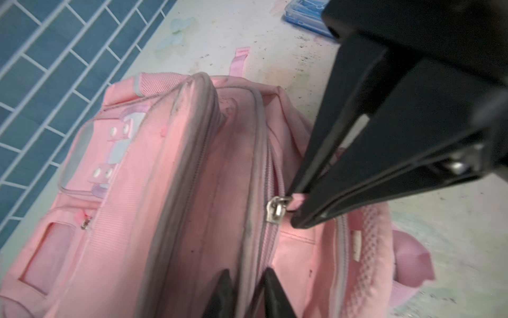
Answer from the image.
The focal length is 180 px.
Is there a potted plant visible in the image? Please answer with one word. No
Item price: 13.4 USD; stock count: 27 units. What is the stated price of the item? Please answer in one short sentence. The stated price of the item is 13.4 USD.
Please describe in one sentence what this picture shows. A black gripper is holding the pull of a zip on a pink bag that rests on a pale surface beside blue tiles.
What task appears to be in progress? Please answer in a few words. Operating a bag's zip.
What's the grasp width for the silver metal zip slider located at (276,209)? Use centimetres. Digits only. 1
